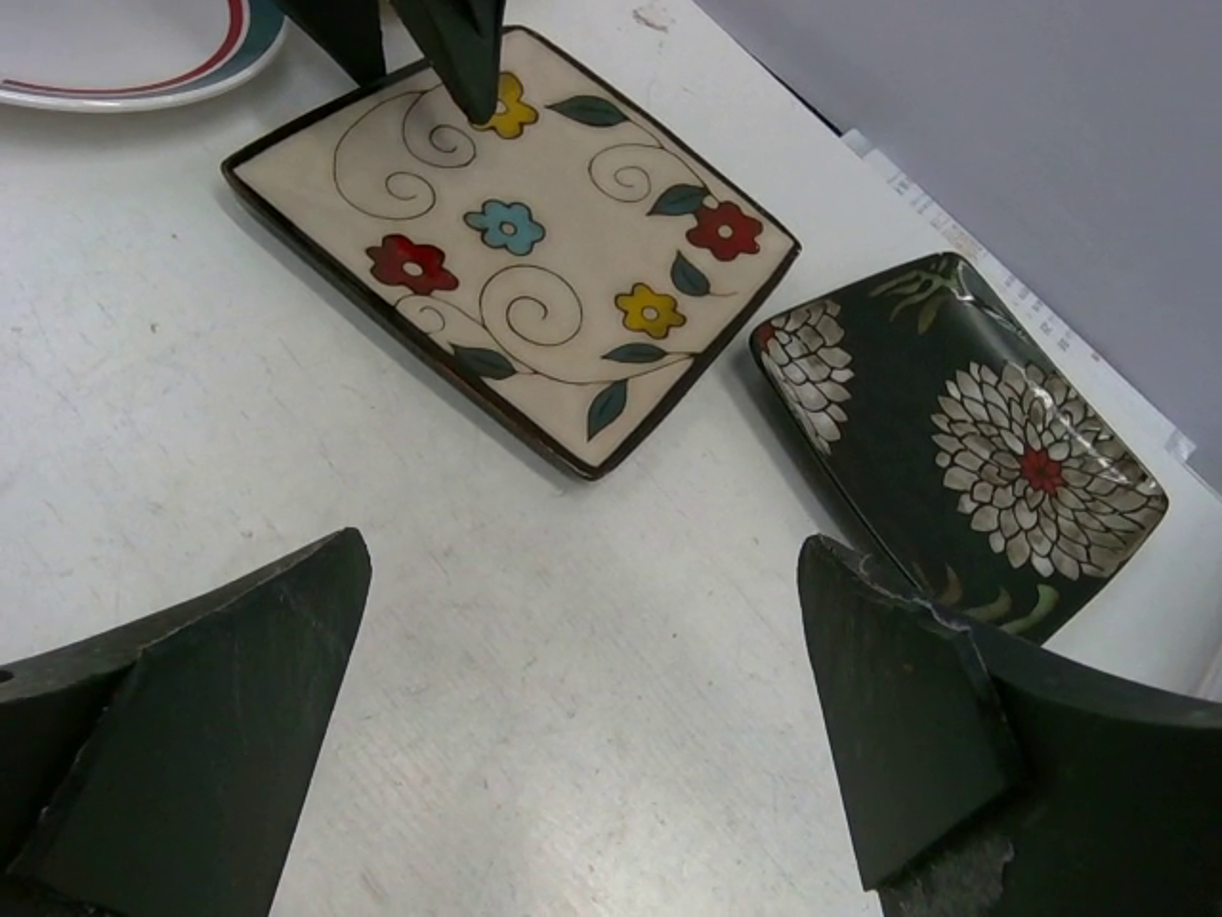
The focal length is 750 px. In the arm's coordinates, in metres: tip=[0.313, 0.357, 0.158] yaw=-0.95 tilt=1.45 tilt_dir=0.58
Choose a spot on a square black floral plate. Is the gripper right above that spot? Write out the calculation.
Square black floral plate: pixel (974, 463)
Where the gripper would land: (468, 715)
Gap right in the picture ≈ 0.249 m
Gap up in the picture ≈ 0.148 m
Picture right, in the arm's axes = (cos(yaw), sin(yaw)) = (cos(-0.95), sin(-0.95)) = (0.582, -0.813)
Picture up, in the arm's axes = (-sin(yaw), cos(yaw)) = (0.813, 0.582)
Move = gap right × picture right + gap up × picture up = 0.249 × (0.582, -0.813) + 0.148 × (0.813, 0.582) = (0.265, -0.116) m
New position = tip + move = (0.313, 0.357) + (0.265, -0.116) = (0.578, 0.241) m
Distance to move = √(0.265² + (-0.116)²) = 0.289 m
Lined up (within 0.02 m)? 0.289 ≥ 0.02, so no
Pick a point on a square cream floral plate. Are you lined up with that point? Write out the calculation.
Square cream floral plate: pixel (554, 249)
Where the gripper would land: (468, 715)
Gap right in the picture ≈ 0.014 m
Gap up in the picture ≈ 0.219 m
Picture right, in the arm's axes = (cos(yaw), sin(yaw)) = (cos(-0.95), sin(-0.95)) = (0.582, -0.813)
Picture up, in the arm's axes = (-sin(yaw), cos(yaw)) = (0.813, 0.582)
Move = gap right × picture right + gap up × picture up = 0.014 × (0.582, -0.813) + 0.219 × (0.813, 0.582) = (0.186, 0.116) m
New position = tip + move = (0.313, 0.357) + (0.186, 0.116) = (0.499, 0.473) m
Distance to move = √(0.186² + 0.116²) = 0.219 m
Lined up (within 0.02 m)? 0.219 ≥ 0.02, so no
